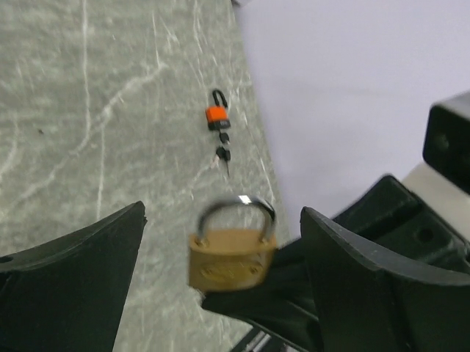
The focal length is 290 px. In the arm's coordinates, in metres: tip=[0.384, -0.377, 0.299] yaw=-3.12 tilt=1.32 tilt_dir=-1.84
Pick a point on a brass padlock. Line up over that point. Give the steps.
Brass padlock: pixel (232, 255)
Where the gripper would land: (48, 240)
Offset right in the picture ~ -0.014 m, after correcting for the viewing angle (in raw pixels, the point is right of the landing spot)
Offset up in the picture ~ -0.023 m
Picture right, in the arm's axes = (cos(yaw), sin(yaw)) = (cos(-3.12), sin(-3.12)) = (-1.000, -0.022)
Picture up, in the arm's axes = (-sin(yaw), cos(yaw)) = (0.022, -1.000)
Move = offset right * picture right + offset up * picture up = -0.014 * (-1.000, -0.022) + (-0.023) * (0.022, -1.000) = (0.013, 0.023) m
Target = tip + move = (0.384, -0.377) + (0.013, 0.023) = (0.397, -0.354) m
Length of the move = sqrt(0.013**2 + 0.023**2) = 0.026 m
Lined up already (within 0.02 m)? 0.026 >= 0.02, so no
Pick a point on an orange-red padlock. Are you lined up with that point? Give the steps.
Orange-red padlock: pixel (215, 114)
Where the gripper would land: (48, 240)
Offset right in the picture ~ 0.225 m
Offset up in the picture ~ 0.251 m
Picture right, in the arm's axes = (cos(yaw), sin(yaw)) = (cos(-3.12), sin(-3.12)) = (-1.000, -0.022)
Picture up, in the arm's axes = (-sin(yaw), cos(yaw)) = (0.022, -1.000)
Move = offset right * picture right + offset up * picture up = 0.225 * (-1.000, -0.022) + 0.251 * (0.022, -1.000) = (-0.219, -0.256) m
Target = tip + move = (0.384, -0.377) + (-0.219, -0.256) = (0.165, -0.633) m
Length of the move = sqrt((-0.219)**2 + (-0.256)**2) = 0.337 m
Lined up (within 0.02 m)? 0.337 >= 0.02, so no
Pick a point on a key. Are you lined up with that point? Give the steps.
Key: pixel (222, 151)
Where the gripper would land: (48, 240)
Offset right in the picture ~ 0.262 m
Offset up in the picture ~ 0.190 m
Picture right, in the arm's axes = (cos(yaw), sin(yaw)) = (cos(-3.12), sin(-3.12)) = (-1.000, -0.022)
Picture up, in the arm's axes = (-sin(yaw), cos(yaw)) = (0.022, -1.000)
Move = offset right * picture right + offset up * picture up = 0.262 * (-1.000, -0.022) + 0.190 * (0.022, -1.000) = (-0.258, -0.196) m
Target = tip + move = (0.384, -0.377) + (-0.258, -0.196) = (0.126, -0.573) m
Length of the move = sqrt((-0.258)**2 + (-0.196)**2) = 0.324 m
Lined up (within 0.02 m)? 0.324 >= 0.02, so no
